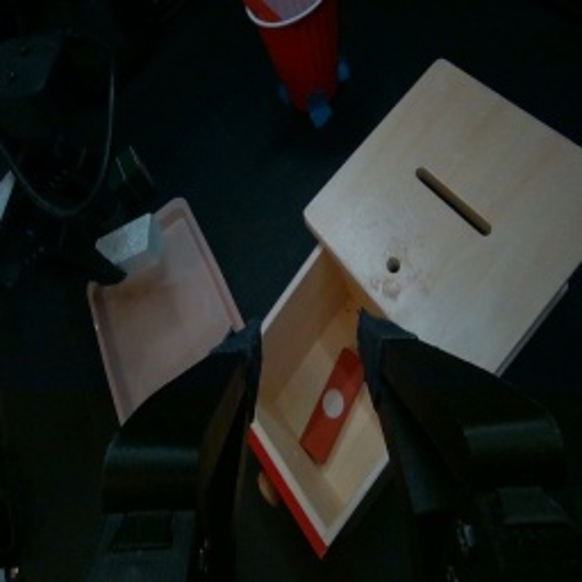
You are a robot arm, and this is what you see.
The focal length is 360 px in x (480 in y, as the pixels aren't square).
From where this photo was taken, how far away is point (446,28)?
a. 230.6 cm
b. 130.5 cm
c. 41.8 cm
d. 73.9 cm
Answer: c
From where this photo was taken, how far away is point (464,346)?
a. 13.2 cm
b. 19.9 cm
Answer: b
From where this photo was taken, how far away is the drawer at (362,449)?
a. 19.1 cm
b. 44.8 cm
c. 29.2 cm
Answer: c
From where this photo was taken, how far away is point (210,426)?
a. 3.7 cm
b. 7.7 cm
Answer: b
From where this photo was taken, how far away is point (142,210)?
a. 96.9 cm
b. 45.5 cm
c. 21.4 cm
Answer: b
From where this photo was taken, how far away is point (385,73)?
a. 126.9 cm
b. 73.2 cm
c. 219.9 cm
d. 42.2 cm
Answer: d
